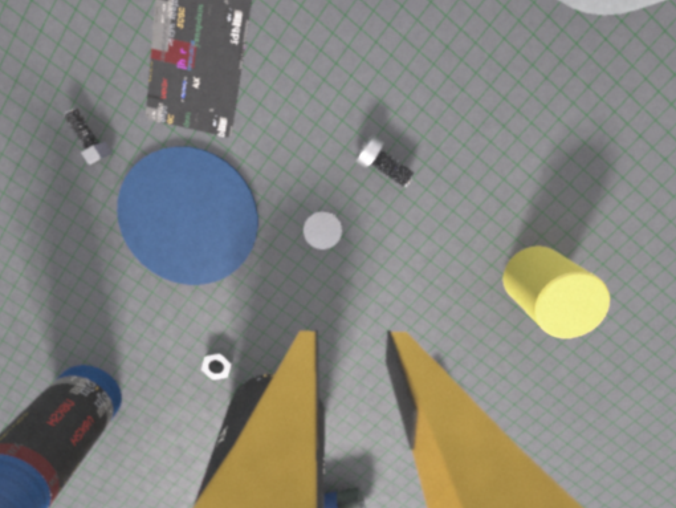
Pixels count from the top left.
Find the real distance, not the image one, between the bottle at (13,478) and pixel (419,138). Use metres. 0.30 metres
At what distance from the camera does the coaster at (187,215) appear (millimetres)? 283 millimetres
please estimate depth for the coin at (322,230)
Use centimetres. 29 centimetres
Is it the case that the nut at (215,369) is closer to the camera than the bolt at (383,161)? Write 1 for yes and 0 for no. 0
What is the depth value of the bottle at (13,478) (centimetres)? 22 centimetres
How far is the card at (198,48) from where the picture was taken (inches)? 10 inches
